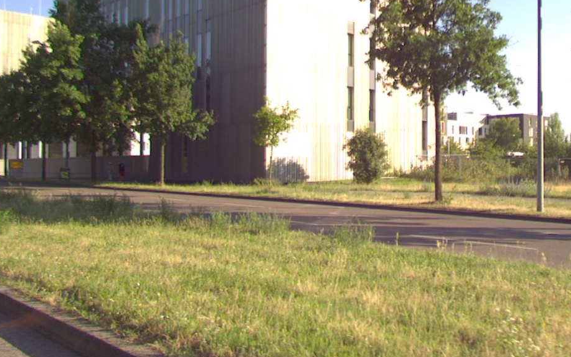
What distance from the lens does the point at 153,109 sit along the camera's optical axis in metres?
35.8

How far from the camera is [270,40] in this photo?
136 feet

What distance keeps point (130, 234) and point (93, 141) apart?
119ft

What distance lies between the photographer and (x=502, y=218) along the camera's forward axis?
702 inches

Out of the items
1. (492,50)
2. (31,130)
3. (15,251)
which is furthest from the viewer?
(31,130)

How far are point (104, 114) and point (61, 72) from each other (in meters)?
6.06

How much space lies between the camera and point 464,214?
19105 mm

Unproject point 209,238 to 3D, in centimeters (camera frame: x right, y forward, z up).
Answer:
(-119, 1041, -94)

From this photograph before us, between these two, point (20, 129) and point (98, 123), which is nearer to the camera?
point (98, 123)

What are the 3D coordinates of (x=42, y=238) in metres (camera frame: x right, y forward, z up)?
(-3.91, 10.99, -0.93)

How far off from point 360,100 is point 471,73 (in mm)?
26428

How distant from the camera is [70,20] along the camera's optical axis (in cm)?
4266

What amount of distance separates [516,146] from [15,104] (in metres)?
43.2

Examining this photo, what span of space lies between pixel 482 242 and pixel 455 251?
1.68m

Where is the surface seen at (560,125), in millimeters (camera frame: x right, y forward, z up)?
(26260, 55760, 4815)

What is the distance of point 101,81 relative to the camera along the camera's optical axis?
42797 mm

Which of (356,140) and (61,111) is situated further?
(356,140)

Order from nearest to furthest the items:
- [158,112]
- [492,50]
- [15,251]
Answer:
[15,251]
[492,50]
[158,112]

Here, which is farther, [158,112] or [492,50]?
[158,112]

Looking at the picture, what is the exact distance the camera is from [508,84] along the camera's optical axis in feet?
64.9

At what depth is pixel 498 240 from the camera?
12763 millimetres

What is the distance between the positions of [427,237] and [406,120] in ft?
124

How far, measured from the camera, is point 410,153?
50.0m
